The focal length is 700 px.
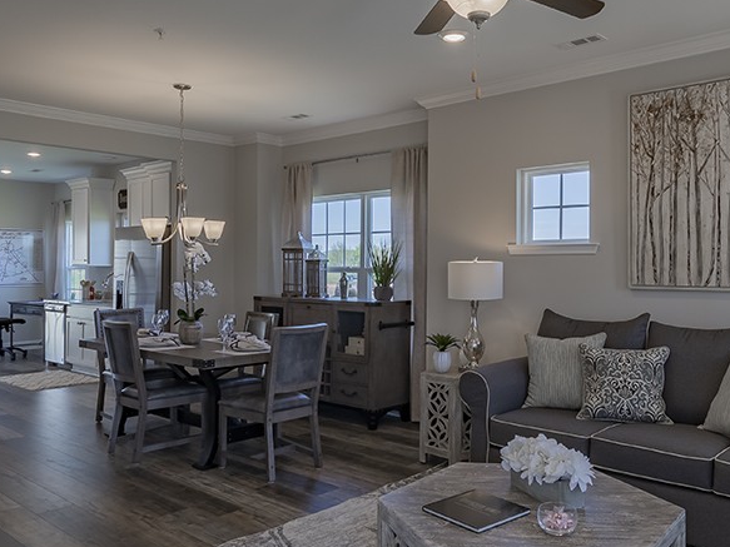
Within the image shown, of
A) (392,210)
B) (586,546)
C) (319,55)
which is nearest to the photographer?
(586,546)

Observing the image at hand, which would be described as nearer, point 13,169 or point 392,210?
point 392,210

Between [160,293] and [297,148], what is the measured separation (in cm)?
215

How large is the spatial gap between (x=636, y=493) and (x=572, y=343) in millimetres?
1563

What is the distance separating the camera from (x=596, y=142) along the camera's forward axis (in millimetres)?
4581

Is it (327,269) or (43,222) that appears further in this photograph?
(43,222)

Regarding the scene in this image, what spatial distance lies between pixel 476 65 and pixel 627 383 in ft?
7.49

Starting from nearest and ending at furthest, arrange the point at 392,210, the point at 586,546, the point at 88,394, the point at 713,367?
the point at 586,546 < the point at 713,367 < the point at 392,210 < the point at 88,394

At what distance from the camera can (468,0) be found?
234 centimetres

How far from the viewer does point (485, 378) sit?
4012 millimetres

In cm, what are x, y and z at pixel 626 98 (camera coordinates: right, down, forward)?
(169, -113, 444)

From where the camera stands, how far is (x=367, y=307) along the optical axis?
589 centimetres

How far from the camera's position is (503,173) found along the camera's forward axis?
16.7 feet

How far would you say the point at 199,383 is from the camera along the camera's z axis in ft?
16.3

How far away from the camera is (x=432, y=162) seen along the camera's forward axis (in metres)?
5.53

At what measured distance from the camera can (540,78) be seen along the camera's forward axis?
4813 mm

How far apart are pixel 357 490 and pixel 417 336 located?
6.48ft

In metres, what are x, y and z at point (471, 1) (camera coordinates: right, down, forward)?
(0.36, -0.91, 2.34)

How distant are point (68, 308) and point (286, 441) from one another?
499cm

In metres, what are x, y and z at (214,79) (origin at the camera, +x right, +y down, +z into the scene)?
(-1.07, -1.40, 5.07)

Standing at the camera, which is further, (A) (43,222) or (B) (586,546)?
(A) (43,222)

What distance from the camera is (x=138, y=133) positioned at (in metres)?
6.66

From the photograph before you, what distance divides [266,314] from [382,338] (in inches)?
38.9
